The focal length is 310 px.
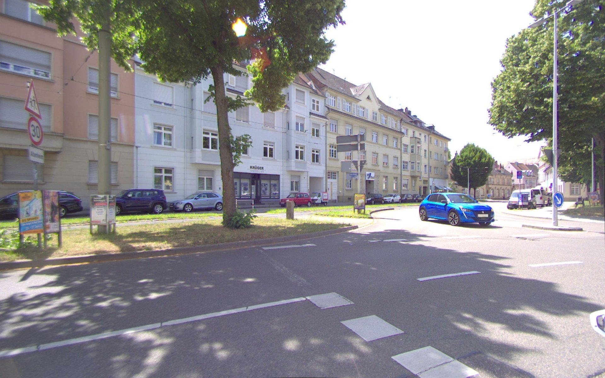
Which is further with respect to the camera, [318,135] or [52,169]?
[318,135]

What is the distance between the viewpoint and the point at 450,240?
871 centimetres

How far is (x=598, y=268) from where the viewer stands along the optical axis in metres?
5.92

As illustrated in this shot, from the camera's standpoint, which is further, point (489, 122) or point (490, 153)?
point (490, 153)

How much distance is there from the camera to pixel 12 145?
18.6 m

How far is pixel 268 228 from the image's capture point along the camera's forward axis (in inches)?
359

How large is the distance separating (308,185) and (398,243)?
34.4m

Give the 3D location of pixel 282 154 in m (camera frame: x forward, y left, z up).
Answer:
(35.42, 2.50, 4.05)

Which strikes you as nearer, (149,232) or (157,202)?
(149,232)

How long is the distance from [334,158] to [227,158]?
32.7 metres

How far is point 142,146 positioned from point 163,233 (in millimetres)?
18881

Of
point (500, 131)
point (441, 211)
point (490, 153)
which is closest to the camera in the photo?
point (441, 211)

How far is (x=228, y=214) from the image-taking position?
10805mm

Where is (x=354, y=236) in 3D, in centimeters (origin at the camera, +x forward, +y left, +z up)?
(922, -149, -129)

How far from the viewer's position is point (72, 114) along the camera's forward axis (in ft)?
68.7

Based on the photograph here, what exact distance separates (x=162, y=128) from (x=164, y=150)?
1762mm

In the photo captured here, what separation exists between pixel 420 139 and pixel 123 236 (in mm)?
64647

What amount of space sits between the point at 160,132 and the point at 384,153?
37.9 metres

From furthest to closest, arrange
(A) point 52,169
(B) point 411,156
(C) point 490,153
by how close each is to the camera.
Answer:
1. (C) point 490,153
2. (B) point 411,156
3. (A) point 52,169

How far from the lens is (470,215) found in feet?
43.6

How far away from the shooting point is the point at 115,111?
2282 centimetres

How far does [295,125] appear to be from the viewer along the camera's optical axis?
3960cm

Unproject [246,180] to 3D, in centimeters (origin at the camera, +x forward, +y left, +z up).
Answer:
(3210, 601, 107)
